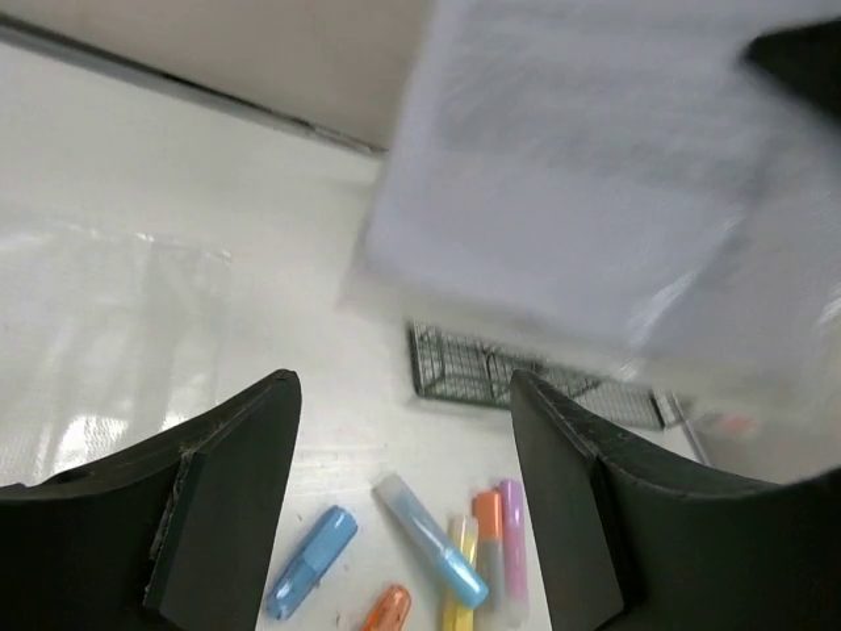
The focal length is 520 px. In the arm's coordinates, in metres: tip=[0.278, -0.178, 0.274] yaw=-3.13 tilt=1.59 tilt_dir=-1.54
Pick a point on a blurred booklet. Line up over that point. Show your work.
Blurred booklet: pixel (578, 197)
Spot straight below the gripper: (197, 581)
Gap right in the image ≈ 0.081 m
Gap up in the image ≈ 0.122 m
Image right, in the arm's axes = (cos(yaw), sin(yaw)) = (cos(-3.13), sin(-3.13)) = (-1.000, -0.012)
Image up, in the arm's axes = (-sin(yaw), cos(yaw)) = (0.012, -1.000)
Move = gap right × image right + gap up × image up = 0.081 × (-1.000, -0.012) + 0.122 × (0.012, -1.000) = (-0.080, -0.123) m
Target = tip + move = (0.278, -0.178) + (-0.080, -0.123) = (0.198, -0.301) m
Length of the move = √((-0.080)² + (-0.123)²) = 0.147 m
Lined up before the move (within 0.02 m)? 0.147 ≥ 0.02, so no
